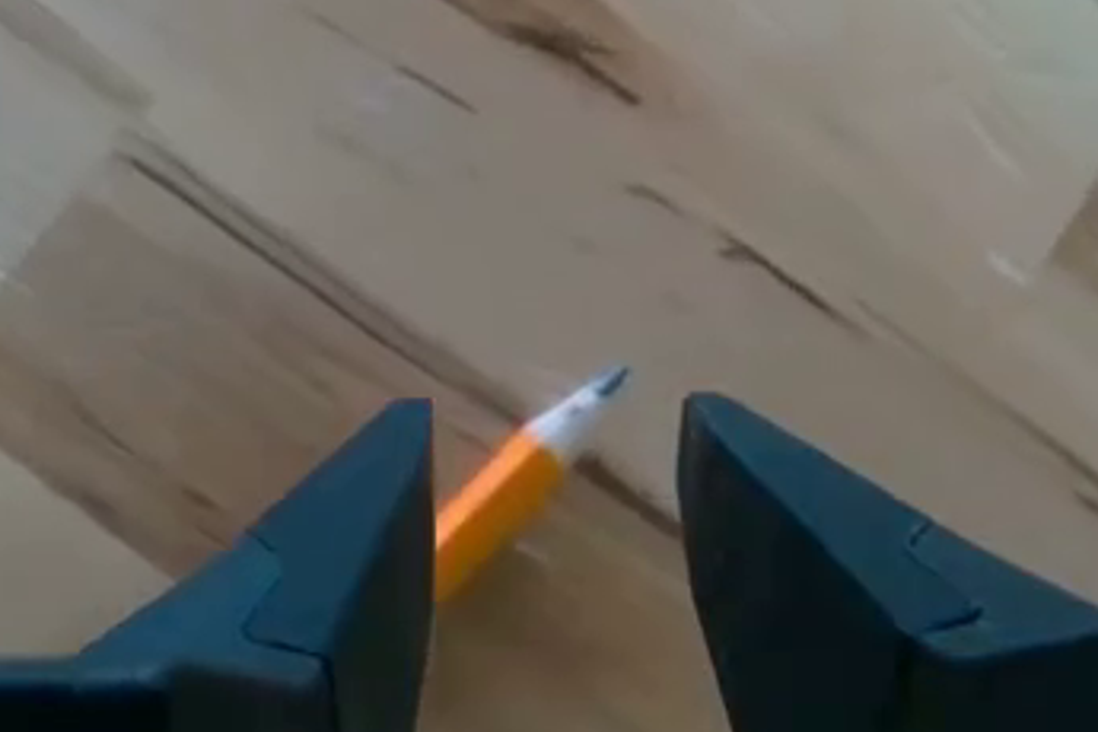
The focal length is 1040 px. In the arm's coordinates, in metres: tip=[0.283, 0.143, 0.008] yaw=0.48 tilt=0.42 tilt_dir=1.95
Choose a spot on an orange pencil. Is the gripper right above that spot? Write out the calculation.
Orange pencil: at (517, 488)
Going straight down, the gripper lands at: (536, 423)
Error right in the image ~ -0.002 m
Error up in the image ~ -0.008 m
Image right, in the arm's axes = (cos(yaw), sin(yaw)) = (cos(0.48), sin(0.48)) = (0.887, 0.462)
Image up, in the arm's axes = (-sin(yaw), cos(yaw)) = (-0.462, 0.887)
Move = error right * image right + error up * image up = -0.002 * (0.887, 0.462) + (-0.008) * (-0.462, 0.887) = (0.002, -0.008) m
New position = tip + move = (0.283, 0.143) + (0.002, -0.008) = (0.285, 0.135) m
Length of the move = sqrt(0.002**2 + (-0.008)**2) = 0.008 m
Lined up (within 0.02 m)? 0.008 < 0.02, so yes
